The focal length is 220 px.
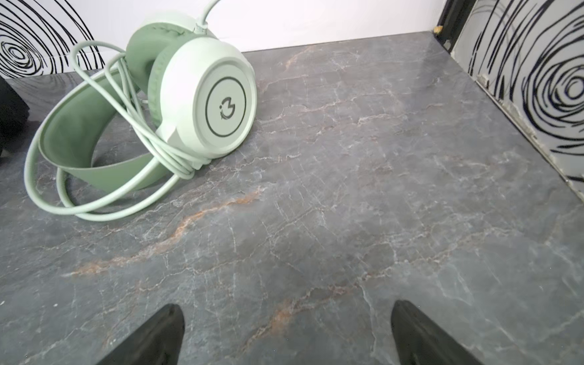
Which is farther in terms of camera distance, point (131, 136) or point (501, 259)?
point (131, 136)

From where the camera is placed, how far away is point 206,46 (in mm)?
183

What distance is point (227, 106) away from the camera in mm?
210

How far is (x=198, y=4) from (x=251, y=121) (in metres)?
0.26

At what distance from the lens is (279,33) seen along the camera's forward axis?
1.283 feet

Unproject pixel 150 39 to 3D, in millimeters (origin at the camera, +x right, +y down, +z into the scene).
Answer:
(-133, -126, 208)

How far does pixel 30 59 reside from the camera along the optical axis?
0.40 metres

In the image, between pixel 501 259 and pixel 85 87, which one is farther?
pixel 85 87

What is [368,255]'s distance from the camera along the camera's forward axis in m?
0.17

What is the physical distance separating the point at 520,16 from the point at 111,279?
0.53 meters

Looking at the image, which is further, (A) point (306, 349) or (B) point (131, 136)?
(B) point (131, 136)

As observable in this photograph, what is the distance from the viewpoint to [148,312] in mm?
161

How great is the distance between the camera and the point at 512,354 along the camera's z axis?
0.14 metres

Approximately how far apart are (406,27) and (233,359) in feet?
1.64

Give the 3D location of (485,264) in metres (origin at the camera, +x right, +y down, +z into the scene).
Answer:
(0.142, 0.057, 0.167)

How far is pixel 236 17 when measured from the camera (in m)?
0.37

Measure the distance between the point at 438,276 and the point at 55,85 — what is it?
56.6cm
